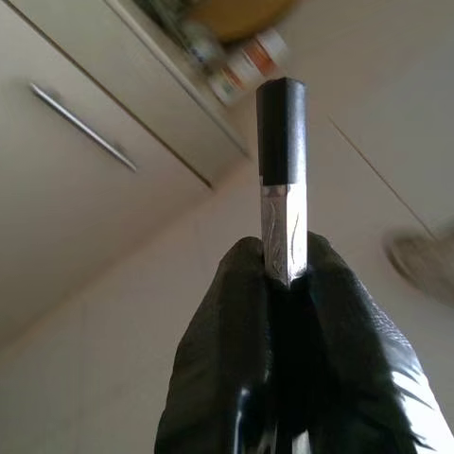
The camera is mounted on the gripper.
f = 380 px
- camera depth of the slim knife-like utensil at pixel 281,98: 7.3 centimetres
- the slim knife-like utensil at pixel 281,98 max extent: 3.9 centimetres
